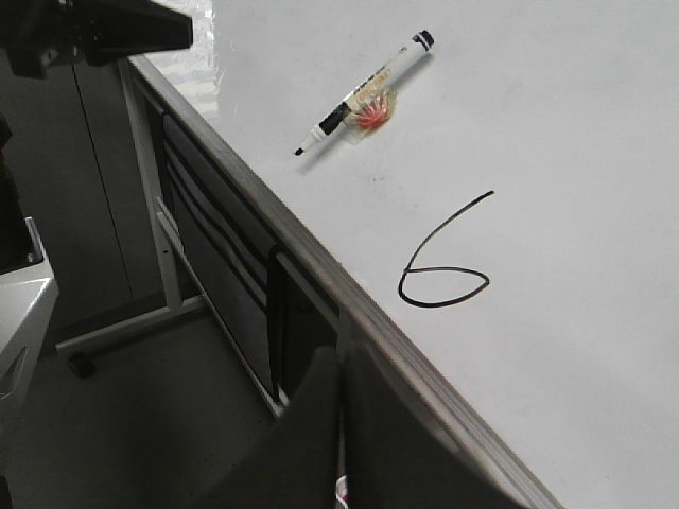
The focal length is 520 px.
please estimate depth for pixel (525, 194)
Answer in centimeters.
Around 32.9cm.

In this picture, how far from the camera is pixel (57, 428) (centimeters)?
Around 126.8cm.

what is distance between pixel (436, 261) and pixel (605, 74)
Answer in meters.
Around 0.158m.

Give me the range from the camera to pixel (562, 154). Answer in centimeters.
Around 32.6cm.

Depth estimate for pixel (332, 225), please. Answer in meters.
Around 0.404m.

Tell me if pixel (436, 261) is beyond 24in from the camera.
No.

